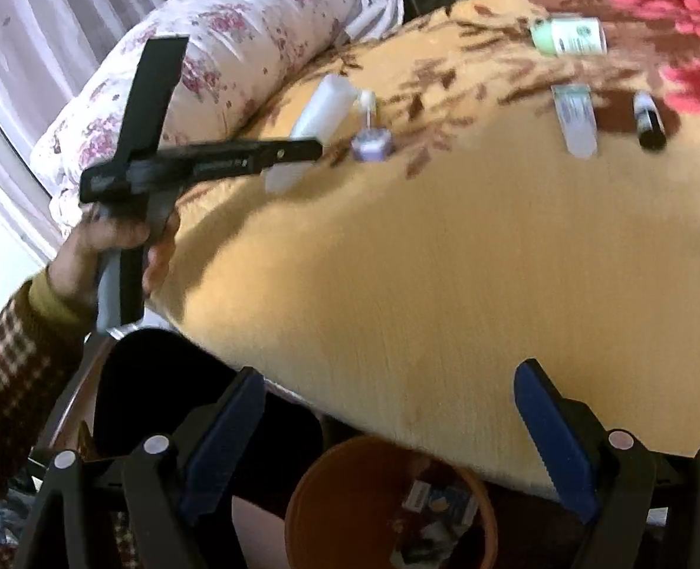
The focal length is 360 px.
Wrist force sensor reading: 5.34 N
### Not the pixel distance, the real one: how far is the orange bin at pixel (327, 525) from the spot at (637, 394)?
Looks like 44 cm.

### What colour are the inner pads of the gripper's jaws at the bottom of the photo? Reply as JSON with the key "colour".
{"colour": "blue"}

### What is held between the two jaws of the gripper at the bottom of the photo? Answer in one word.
Nothing

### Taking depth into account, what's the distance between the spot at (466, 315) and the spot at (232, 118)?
About 48 cm.

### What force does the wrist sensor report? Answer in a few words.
5.34 N

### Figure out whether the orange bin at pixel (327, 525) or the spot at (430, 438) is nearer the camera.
Should be the spot at (430, 438).

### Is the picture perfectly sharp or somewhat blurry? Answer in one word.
Blurry

